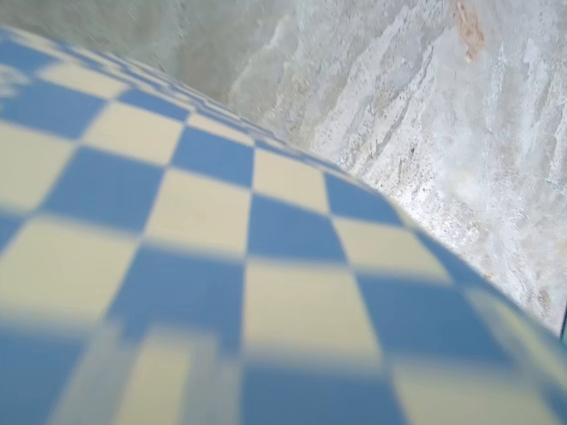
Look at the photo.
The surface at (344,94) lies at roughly 26.3 cm from the camera.
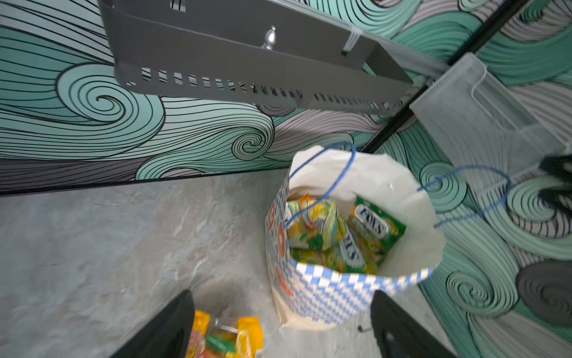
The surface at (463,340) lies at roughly 59.5 cm from the camera.
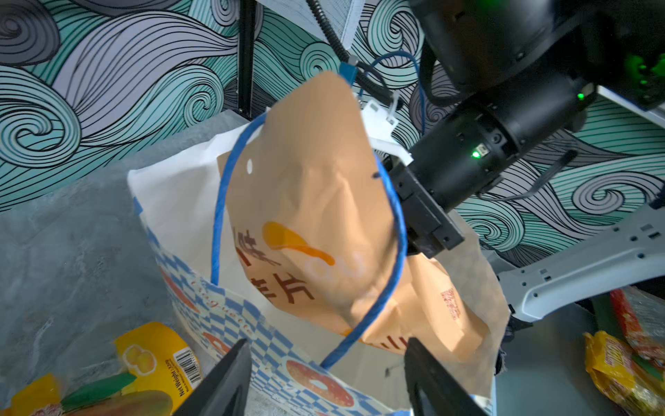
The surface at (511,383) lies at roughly 44.7 cm from the camera.
